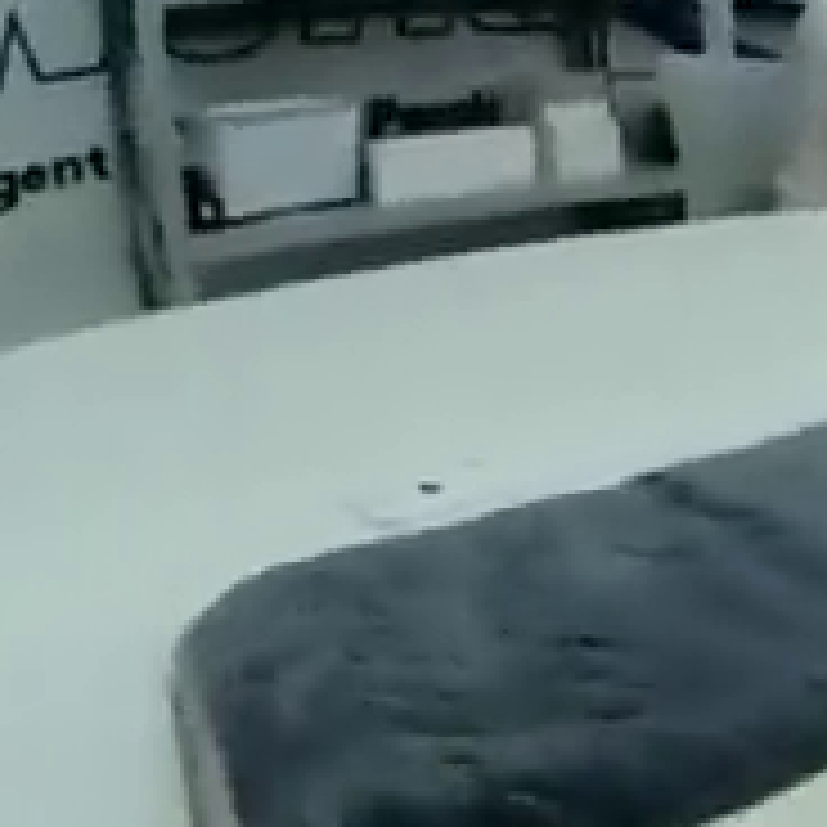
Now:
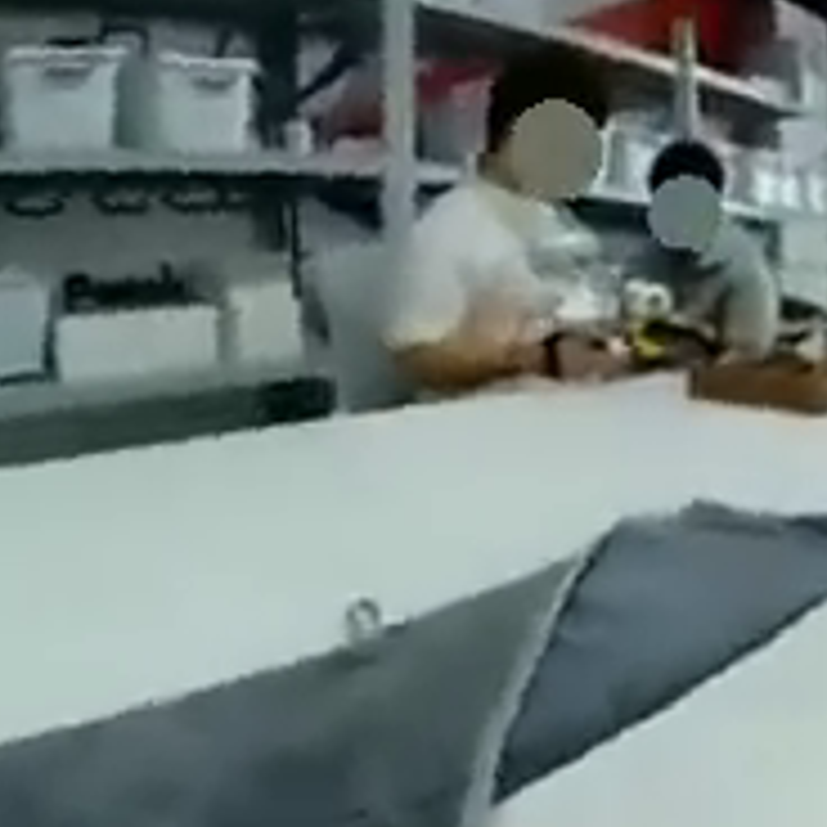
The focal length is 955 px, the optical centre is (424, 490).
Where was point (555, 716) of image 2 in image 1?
out of view
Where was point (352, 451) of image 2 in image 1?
[766, 244]
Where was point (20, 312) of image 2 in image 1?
[329, 137]
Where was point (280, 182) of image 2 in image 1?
out of view
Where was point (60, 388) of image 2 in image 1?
[377, 212]
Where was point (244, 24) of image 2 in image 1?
out of view
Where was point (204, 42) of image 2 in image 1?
out of view
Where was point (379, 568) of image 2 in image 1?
out of view
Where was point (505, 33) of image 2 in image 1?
out of view
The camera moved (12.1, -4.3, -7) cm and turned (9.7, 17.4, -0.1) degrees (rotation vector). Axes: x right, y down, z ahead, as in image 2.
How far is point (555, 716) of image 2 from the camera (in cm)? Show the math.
Match in image 1: out of view, so can't triangulate
Estimated depth: about 42.3 cm
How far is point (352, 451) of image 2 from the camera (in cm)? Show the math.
Match in image 1: (766, 244)
Lens distortion: too large to triangulate
Estimated depth: about 108.9 cm
